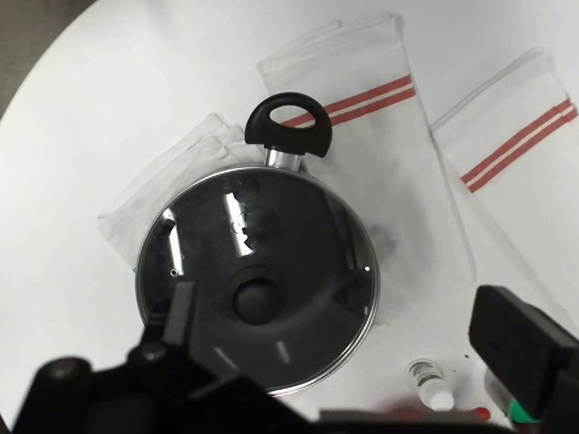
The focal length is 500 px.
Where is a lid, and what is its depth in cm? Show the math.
Position in the image: (256, 236)
Opposite edges: (169, 204), (355, 346)
Apparent span = √((355 − 169)² + (346 − 204)²) = 234 px
Actual span ≈ 24.0 cm
Depth = focal length × actual span ÷ apparent span = 500 × 24.0 ÷ 234 = 51.3 cm
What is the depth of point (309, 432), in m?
0.084
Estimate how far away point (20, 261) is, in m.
0.638
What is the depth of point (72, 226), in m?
0.624
